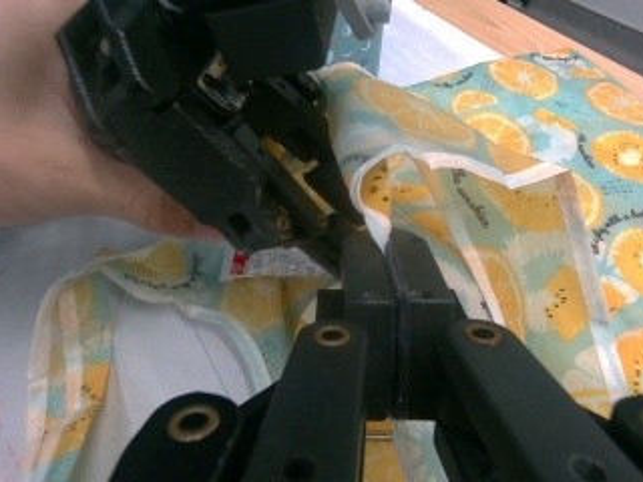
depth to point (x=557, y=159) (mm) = 267
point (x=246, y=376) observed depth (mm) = 204
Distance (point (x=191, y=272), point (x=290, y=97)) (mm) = 113
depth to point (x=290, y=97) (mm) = 175
